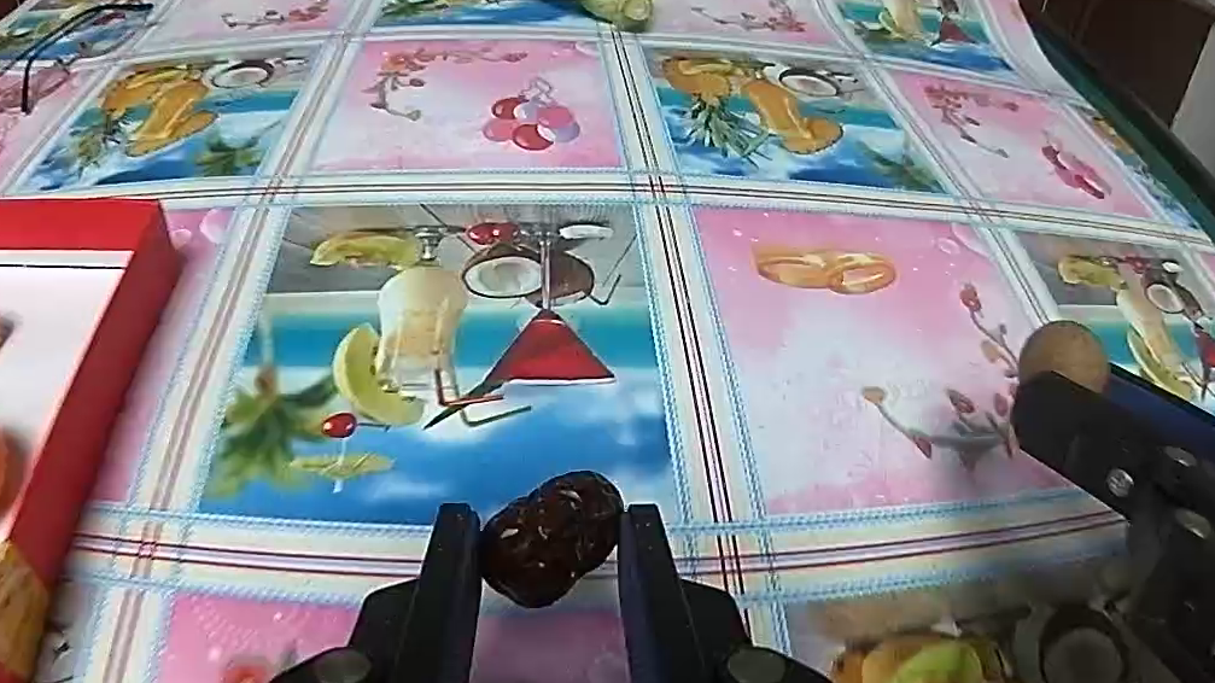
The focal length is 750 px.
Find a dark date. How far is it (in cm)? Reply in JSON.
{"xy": [550, 537], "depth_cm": 11.3}
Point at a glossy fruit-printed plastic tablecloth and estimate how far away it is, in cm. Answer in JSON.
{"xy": [810, 362], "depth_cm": 21.1}
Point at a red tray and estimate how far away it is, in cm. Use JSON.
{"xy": [98, 410], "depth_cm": 17.3}
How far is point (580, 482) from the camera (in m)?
0.126
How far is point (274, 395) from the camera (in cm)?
19.5
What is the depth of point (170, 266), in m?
0.221
